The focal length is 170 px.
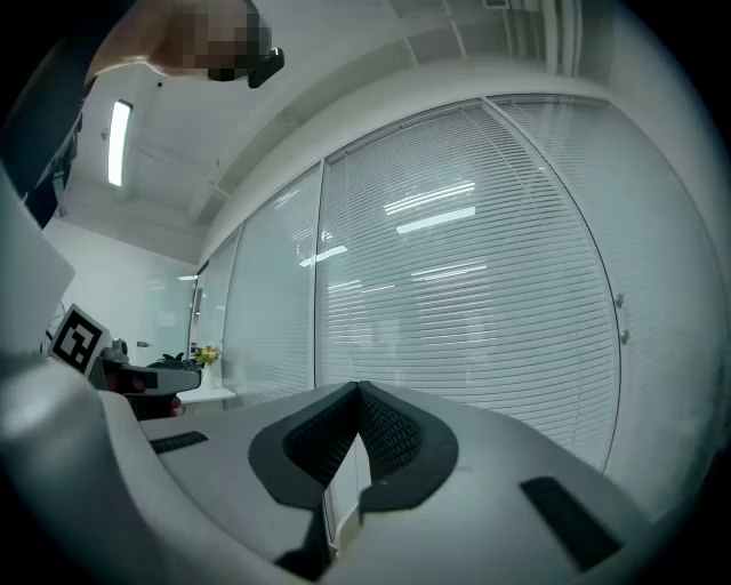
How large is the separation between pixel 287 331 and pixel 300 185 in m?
0.687

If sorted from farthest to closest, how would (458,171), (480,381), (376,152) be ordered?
(376,152) → (458,171) → (480,381)

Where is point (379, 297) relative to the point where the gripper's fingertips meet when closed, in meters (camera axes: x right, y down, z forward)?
(0.044, -0.033, 0.351)

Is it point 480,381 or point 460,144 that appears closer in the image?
point 480,381

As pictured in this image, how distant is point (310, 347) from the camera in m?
0.530

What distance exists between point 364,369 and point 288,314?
1.155 feet

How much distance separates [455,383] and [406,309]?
21.1 cm

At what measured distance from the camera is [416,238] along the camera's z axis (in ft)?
1.463

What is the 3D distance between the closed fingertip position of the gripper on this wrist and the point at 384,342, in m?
0.337

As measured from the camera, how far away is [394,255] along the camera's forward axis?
0.463 m

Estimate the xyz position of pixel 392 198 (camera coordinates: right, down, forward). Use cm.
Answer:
(8.4, -29.2, 50.7)

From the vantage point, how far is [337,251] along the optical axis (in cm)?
55.3

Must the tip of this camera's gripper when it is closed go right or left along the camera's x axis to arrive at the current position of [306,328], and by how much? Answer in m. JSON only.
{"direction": "left", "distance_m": 0.192}

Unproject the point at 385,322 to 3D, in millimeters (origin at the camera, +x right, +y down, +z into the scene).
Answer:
(50, 85, 438)

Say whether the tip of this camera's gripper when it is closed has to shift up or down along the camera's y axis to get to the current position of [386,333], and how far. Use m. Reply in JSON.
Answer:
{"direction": "down", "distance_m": 0.057}

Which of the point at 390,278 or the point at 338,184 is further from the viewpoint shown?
the point at 338,184

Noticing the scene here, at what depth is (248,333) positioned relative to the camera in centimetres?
71.1

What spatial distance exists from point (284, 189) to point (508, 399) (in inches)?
47.47

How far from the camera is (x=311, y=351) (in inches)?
20.67

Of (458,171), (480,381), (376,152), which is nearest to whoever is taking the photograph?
(480,381)

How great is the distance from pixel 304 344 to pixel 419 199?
23.03 inches

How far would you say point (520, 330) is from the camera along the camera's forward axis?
301mm

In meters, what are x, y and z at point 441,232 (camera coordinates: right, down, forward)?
(0.198, -0.151, 0.420)

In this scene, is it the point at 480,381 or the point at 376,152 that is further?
the point at 376,152

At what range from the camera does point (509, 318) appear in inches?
12.43

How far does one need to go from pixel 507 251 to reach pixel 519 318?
158 mm

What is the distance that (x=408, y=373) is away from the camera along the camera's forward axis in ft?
1.277
